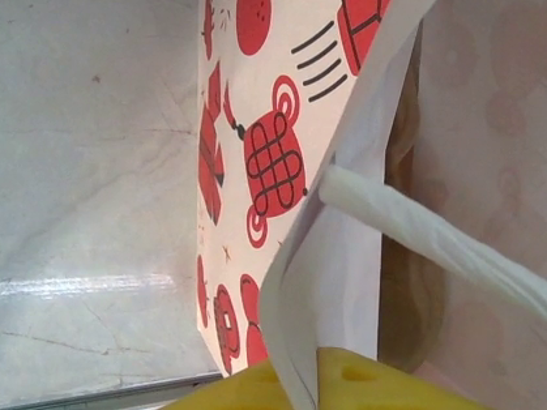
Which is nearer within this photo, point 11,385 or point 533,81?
point 533,81

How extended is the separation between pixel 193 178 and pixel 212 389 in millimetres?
227

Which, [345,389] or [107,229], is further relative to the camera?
[107,229]

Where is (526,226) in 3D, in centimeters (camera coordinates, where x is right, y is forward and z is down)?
(11.6, 22.7, 1.0)

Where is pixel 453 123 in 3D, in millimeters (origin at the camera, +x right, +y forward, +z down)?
(93, 256, -42)

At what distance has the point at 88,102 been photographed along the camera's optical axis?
267 millimetres

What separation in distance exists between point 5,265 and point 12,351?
0.048m

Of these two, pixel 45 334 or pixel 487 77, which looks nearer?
pixel 487 77

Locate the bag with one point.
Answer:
(276, 115)

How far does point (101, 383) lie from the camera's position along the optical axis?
0.304 metres

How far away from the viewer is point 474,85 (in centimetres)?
24.6

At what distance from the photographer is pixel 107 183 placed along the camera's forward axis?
0.918 ft

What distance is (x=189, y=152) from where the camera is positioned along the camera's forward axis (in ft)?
0.958

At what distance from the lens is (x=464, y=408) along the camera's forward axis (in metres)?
0.067

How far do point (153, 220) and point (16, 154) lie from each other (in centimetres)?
7.6

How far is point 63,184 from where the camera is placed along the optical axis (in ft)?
0.891

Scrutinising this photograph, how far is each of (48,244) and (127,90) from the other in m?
0.090

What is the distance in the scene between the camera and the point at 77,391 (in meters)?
0.300
